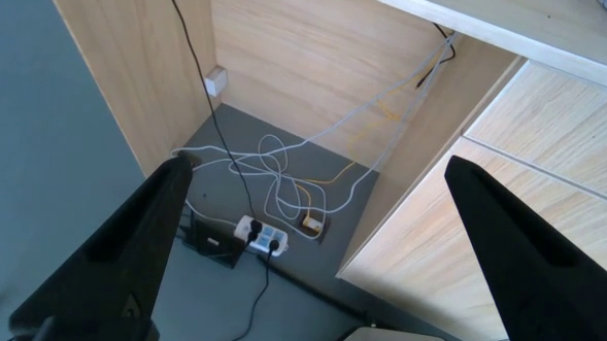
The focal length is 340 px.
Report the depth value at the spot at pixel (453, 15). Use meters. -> 0.358
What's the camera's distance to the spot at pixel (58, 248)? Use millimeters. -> 987
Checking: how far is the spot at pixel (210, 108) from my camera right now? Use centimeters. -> 127.7
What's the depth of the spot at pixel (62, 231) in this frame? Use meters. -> 1.014
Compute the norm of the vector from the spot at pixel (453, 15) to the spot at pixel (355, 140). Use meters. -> 0.847
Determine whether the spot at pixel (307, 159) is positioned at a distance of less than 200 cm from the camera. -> Yes.
